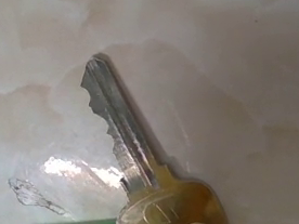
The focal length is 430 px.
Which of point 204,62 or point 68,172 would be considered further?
point 68,172

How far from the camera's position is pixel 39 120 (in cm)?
10.7

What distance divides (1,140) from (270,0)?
0.248ft

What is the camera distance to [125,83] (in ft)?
0.315

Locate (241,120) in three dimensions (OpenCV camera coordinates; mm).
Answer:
(19, 2, 89)

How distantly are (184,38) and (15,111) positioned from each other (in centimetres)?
4.8

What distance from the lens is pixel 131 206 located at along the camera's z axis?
103 mm

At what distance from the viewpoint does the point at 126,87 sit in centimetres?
9.6

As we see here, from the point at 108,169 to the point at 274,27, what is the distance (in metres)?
0.051

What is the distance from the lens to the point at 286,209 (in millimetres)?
91

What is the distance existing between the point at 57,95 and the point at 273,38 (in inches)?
2.05

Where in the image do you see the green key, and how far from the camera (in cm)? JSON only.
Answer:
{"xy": [133, 153], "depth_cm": 10.0}

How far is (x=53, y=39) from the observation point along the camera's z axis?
99 mm

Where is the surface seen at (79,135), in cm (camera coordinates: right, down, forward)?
(-1.7, 0.6, 10.4)

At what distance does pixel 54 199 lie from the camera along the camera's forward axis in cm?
11.3

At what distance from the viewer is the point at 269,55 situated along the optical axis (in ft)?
0.272
